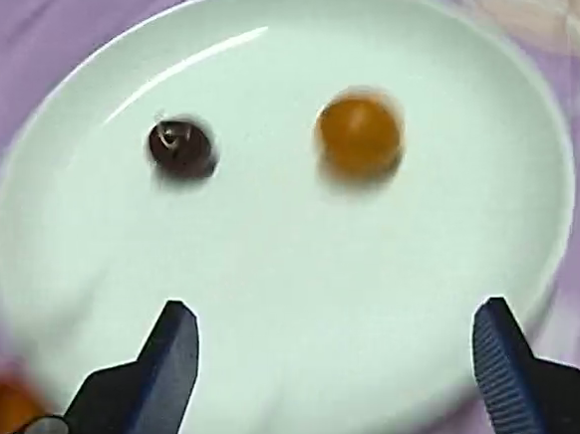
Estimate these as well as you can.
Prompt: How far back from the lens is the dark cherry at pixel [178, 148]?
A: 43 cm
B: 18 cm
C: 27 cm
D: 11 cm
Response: C

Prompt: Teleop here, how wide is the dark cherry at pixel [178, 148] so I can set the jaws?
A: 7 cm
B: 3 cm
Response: B

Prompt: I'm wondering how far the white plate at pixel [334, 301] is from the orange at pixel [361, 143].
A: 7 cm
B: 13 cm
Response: A

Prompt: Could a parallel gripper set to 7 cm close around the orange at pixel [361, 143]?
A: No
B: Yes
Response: B

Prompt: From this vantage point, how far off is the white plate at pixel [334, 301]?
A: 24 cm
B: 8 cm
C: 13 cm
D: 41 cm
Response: A

